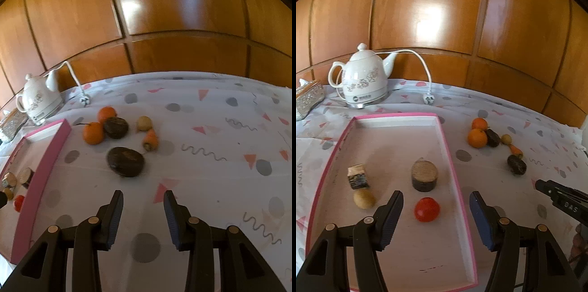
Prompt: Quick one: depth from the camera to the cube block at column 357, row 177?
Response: That's 14.7 cm.

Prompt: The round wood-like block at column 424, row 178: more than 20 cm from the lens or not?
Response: no

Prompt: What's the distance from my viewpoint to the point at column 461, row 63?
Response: Looks like 42.7 cm.

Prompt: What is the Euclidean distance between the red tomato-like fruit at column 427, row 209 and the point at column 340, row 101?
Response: Roughly 46.4 cm in a straight line.

